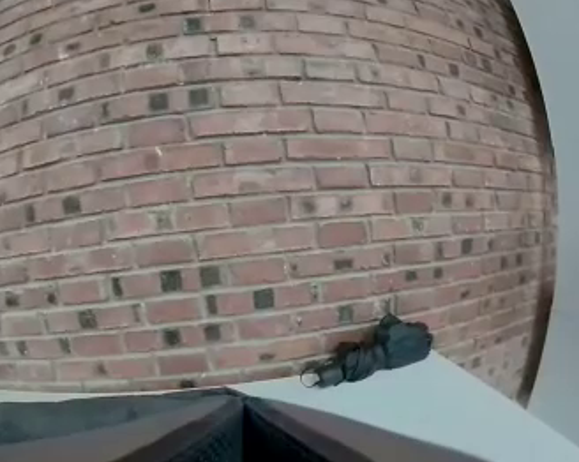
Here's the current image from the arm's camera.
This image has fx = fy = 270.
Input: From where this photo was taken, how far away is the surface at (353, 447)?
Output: About 6.2 centimeters from the camera.
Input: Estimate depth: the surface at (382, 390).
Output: The surface at (382, 390) sits about 44.1 centimeters away.
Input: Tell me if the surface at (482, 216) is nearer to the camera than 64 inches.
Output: Yes
